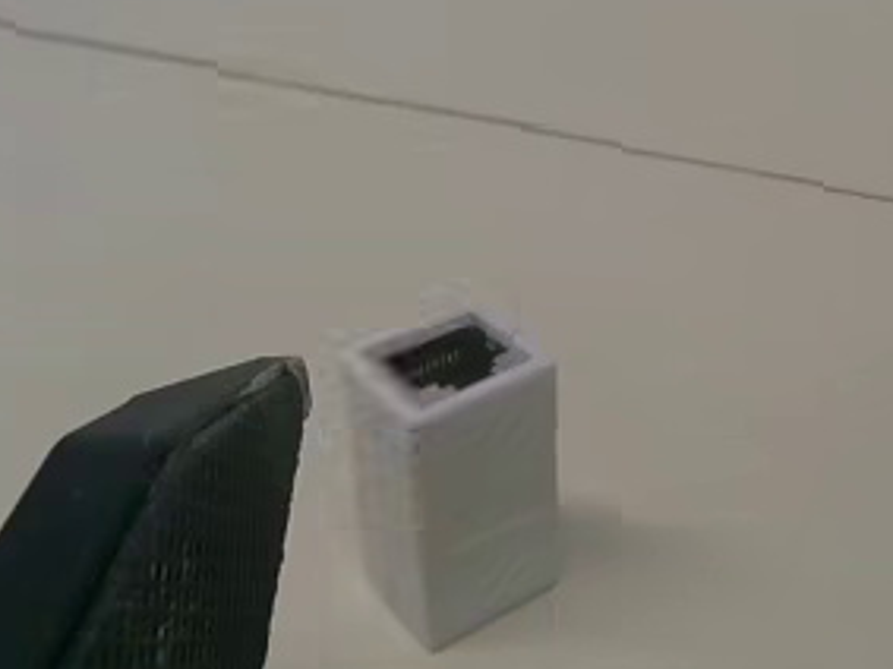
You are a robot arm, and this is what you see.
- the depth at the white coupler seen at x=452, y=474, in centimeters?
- That's 14.9 centimeters.
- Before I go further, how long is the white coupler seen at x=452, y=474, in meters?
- Best guess, 0.040 meters.
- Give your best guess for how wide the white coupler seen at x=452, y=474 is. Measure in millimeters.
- Around 25 millimeters, I'd say.
